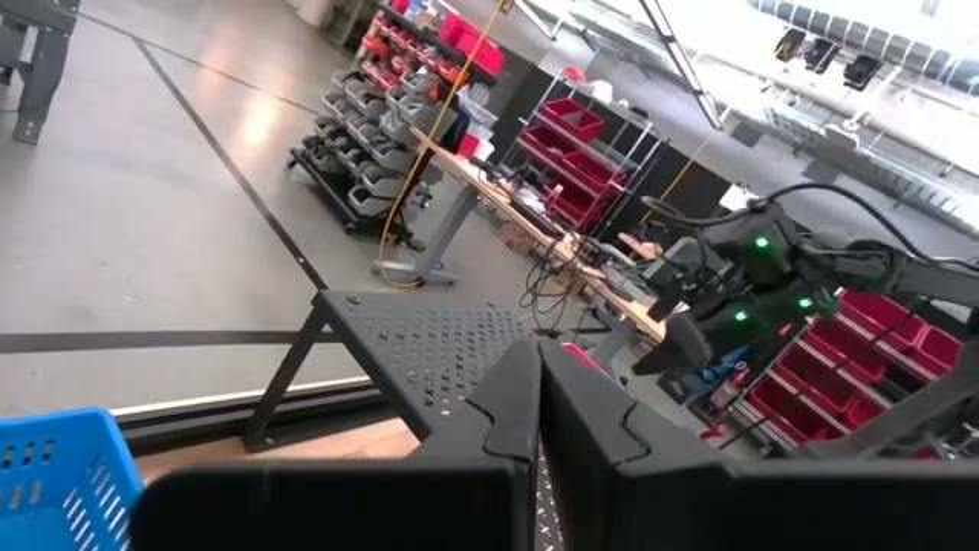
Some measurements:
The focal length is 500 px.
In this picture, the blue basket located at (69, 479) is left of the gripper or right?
left
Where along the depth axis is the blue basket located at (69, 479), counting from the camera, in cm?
25.0
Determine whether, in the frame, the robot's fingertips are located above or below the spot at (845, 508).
above
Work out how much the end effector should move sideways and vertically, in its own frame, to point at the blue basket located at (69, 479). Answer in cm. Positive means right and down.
[-22.7, 12.6]
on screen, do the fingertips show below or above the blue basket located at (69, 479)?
above
